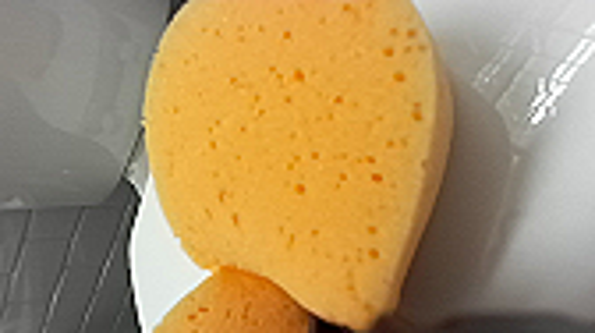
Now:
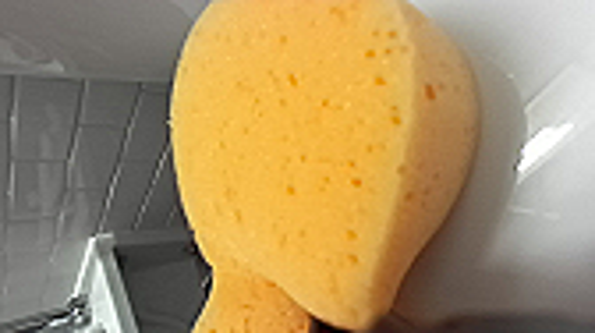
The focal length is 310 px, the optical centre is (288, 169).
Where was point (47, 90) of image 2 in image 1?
[0, 216]
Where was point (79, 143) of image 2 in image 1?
[26, 256]
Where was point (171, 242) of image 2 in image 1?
out of view
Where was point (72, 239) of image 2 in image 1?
out of view
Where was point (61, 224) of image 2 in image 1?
out of view
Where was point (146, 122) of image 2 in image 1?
[90, 232]
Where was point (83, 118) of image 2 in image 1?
[29, 234]
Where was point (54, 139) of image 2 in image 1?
[1, 257]
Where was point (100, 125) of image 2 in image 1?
[46, 240]
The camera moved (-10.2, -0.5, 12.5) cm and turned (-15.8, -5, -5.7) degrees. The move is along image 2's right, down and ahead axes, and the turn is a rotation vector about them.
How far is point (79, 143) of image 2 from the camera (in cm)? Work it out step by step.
In image 1: (26, 256)
Lens distortion: small
With the camera's turn undone = (26, 256) rotated by (15.8, 5, 5.7) degrees = (73, 143)
Parallax in x = 73 − 79 = -6 px, too small to triangulate
Estimated depth ≈ 52.7 cm
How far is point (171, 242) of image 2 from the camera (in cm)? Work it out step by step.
In image 1: out of view, so can't triangulate
Estimated depth ≈ 82.8 cm
